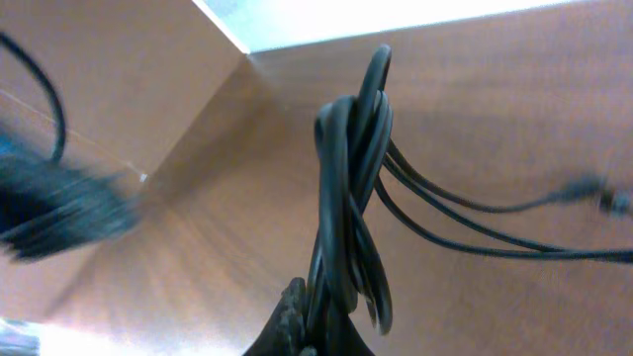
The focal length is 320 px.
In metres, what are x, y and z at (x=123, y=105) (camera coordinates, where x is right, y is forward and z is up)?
(-0.424, 0.709, 0.161)

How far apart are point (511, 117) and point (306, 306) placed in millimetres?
287

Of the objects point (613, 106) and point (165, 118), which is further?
point (165, 118)

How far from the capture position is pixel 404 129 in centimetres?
35.8

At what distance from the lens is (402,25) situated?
471 millimetres

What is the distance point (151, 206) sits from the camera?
2.247 feet

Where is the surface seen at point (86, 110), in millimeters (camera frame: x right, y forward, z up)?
(-480, 673, 143)

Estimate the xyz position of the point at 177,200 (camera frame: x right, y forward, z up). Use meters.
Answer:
(-0.263, 0.618, -0.043)

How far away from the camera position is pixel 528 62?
1.002ft

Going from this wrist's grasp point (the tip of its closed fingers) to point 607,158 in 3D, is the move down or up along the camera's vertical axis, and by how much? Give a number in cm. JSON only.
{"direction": "up", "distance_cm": 4.8}

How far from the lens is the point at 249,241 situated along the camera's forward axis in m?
0.414

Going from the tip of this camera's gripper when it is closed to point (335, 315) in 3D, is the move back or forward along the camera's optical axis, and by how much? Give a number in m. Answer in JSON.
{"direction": "back", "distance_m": 0.026}

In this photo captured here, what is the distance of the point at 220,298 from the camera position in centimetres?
38.8

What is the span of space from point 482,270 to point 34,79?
808mm

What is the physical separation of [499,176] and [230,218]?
0.351 metres

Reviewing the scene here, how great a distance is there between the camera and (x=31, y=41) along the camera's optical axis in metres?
0.602

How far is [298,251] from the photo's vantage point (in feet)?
1.157

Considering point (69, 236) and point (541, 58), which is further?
point (541, 58)

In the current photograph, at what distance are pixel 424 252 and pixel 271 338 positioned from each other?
23.1 centimetres

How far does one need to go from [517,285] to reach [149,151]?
0.771m

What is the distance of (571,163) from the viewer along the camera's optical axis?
0.771 ft

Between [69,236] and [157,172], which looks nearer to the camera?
[69,236]

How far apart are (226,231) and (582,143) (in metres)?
0.406

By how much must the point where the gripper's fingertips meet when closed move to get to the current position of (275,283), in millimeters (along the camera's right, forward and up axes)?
(-41, 254, -80)

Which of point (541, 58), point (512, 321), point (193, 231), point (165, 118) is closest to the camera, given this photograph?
point (512, 321)

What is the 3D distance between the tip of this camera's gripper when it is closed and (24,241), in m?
0.123

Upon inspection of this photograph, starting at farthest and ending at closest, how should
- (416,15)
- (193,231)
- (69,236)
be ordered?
(193,231) > (416,15) > (69,236)
